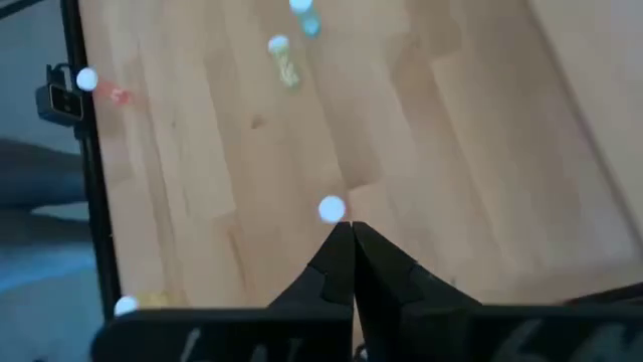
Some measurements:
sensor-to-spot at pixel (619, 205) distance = 13.3in
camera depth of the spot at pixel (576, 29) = 14.6in
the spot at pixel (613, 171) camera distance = 13.5in
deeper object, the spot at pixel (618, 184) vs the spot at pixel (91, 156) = the spot at pixel (91, 156)
